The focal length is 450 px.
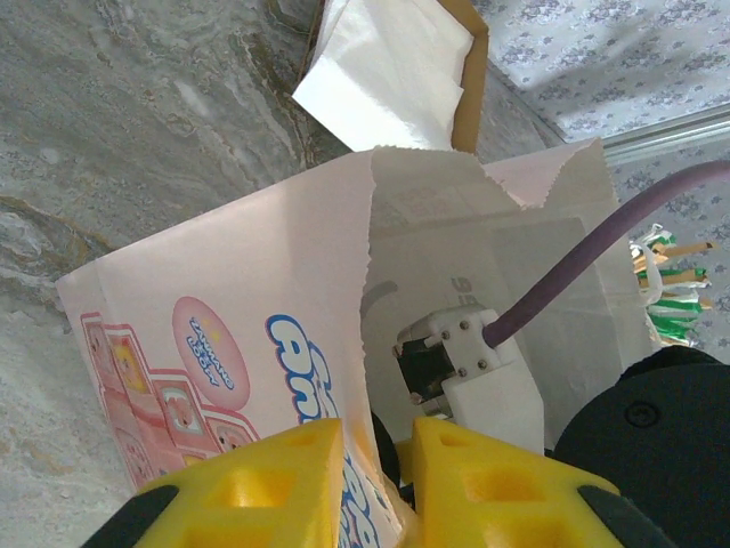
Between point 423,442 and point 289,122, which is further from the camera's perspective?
point 289,122

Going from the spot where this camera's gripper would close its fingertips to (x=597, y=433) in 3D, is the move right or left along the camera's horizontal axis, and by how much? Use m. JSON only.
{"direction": "right", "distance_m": 0.046}

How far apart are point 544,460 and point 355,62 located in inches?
15.53

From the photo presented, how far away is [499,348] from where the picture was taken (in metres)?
0.158

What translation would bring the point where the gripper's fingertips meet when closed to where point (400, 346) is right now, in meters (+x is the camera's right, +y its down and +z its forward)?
(0.011, -0.007, 0.083)

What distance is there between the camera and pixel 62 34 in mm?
301

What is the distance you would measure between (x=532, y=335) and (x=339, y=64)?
0.939 feet

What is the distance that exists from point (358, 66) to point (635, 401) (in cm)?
37.9

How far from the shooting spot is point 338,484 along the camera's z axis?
0.081 meters

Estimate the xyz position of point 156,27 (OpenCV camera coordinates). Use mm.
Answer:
(-166, -192, 344)

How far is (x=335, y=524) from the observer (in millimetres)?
78

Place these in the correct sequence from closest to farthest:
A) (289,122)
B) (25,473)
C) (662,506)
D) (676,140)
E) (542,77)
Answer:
(662,506), (25,473), (289,122), (542,77), (676,140)

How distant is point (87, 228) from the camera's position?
30.3 cm

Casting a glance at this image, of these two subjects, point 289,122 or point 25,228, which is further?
point 289,122

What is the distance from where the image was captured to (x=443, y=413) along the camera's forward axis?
16.8 cm

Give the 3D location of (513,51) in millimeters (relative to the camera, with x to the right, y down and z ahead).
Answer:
(214, -332, 662)

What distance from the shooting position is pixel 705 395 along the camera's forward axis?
0.282 feet

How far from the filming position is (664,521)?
73mm

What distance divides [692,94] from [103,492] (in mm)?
909

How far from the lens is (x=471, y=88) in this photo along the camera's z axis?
0.557 meters

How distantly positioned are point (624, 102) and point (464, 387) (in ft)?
2.545

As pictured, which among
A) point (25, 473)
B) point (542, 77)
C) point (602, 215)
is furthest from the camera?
point (542, 77)

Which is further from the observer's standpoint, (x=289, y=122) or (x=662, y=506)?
(x=289, y=122)

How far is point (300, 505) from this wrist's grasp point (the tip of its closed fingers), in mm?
36

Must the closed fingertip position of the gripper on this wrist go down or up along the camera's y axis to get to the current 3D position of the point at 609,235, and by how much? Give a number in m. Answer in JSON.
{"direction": "up", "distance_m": 0.047}

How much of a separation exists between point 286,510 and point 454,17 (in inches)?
24.48

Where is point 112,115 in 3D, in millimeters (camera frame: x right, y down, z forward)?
(-185, -114, 318)
